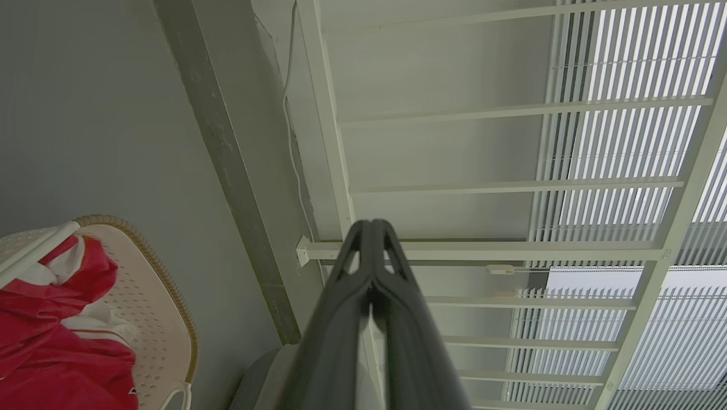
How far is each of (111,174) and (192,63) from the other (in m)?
0.27

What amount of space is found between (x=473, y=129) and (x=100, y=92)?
2.897 ft

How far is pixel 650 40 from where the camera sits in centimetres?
70.9

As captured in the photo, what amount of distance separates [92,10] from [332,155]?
0.51 meters

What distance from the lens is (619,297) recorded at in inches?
39.64

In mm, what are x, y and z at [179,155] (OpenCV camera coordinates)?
(-356, -96, 647)

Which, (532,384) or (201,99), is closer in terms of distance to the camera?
(201,99)

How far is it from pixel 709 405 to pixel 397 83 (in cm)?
164.9

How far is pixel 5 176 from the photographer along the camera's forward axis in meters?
0.36

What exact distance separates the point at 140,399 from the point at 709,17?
1240 millimetres

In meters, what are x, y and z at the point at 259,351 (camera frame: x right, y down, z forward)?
(-0.285, 0.400, 0.912)

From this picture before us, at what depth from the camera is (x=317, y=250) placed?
103.2 cm

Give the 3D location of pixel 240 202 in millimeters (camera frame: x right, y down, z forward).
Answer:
(-290, -6, 796)

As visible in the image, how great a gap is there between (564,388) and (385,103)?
1.17 metres

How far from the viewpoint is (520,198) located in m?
1.08

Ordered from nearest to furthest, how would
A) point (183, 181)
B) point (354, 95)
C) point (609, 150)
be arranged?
point (183, 181) < point (609, 150) < point (354, 95)

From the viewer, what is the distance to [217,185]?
0.77 metres

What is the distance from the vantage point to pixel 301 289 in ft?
3.42

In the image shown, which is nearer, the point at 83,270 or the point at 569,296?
the point at 83,270

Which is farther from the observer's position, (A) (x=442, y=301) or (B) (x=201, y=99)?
(A) (x=442, y=301)

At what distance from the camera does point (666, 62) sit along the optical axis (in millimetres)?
709

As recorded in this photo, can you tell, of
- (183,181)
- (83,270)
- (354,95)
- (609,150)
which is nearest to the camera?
(83,270)

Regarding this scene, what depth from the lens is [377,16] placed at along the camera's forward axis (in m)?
0.88
